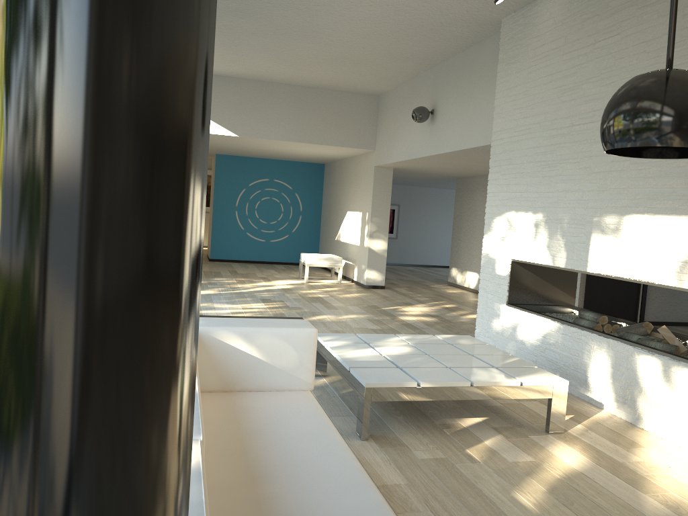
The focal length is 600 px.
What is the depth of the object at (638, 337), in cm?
399.4
